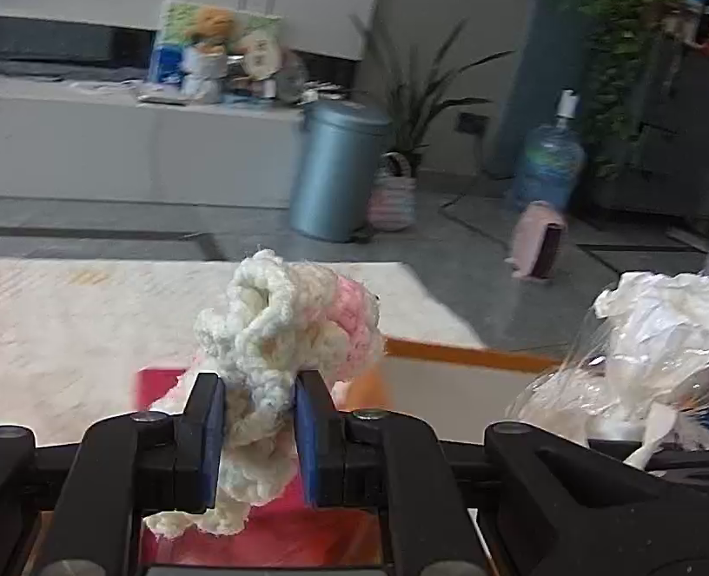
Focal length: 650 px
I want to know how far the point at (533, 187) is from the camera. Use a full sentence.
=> The distance between the camera and the point at (533, 187) comes out to 2.66 m.
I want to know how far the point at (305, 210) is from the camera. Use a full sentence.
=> The distance between the camera and the point at (305, 210) comes out to 1.95 m.
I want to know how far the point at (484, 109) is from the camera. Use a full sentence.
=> The distance between the camera and the point at (484, 109) comes out to 2.59 m.
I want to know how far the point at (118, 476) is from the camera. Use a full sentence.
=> The distance between the camera and the point at (118, 476) comes out to 0.08 m.
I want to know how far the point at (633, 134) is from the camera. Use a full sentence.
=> The distance between the camera and the point at (633, 134) comes out to 2.64 m.
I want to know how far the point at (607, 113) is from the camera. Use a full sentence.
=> The distance between the camera and the point at (607, 113) comes out to 2.68 m.
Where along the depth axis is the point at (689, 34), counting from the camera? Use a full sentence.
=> From where the picture was taken, the point at (689, 34) is about 2.70 m away.
